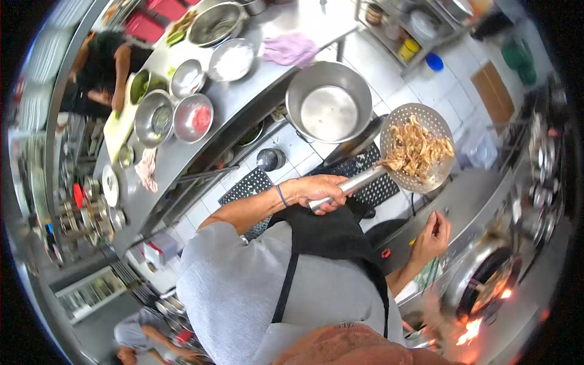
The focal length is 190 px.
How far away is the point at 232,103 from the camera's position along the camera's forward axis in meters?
0.60

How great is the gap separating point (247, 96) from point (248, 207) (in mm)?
379

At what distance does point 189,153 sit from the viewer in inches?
26.41

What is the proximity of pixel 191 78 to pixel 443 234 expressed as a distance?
0.91 metres

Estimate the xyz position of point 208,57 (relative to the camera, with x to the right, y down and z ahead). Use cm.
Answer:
(-28.0, -41.0, 50.9)

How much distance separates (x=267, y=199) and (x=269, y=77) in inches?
15.51

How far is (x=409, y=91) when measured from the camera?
1.16 m

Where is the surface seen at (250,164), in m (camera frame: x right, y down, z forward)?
(-0.306, -0.087, 1.466)

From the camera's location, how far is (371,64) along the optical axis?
1.25m

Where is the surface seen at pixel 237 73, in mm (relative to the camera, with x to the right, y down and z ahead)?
(-169, -334, 533)

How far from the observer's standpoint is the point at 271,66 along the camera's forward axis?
0.54 meters

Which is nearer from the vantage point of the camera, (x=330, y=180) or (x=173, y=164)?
(x=330, y=180)

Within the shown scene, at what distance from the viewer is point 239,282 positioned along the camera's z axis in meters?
0.17

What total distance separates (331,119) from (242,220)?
81.1cm

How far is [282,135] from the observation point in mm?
1353

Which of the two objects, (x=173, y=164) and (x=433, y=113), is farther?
(x=173, y=164)

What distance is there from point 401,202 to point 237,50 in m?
1.39

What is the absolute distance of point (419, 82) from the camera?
109.6 centimetres

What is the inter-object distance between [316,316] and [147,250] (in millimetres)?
2154

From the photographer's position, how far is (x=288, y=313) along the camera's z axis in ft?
0.51
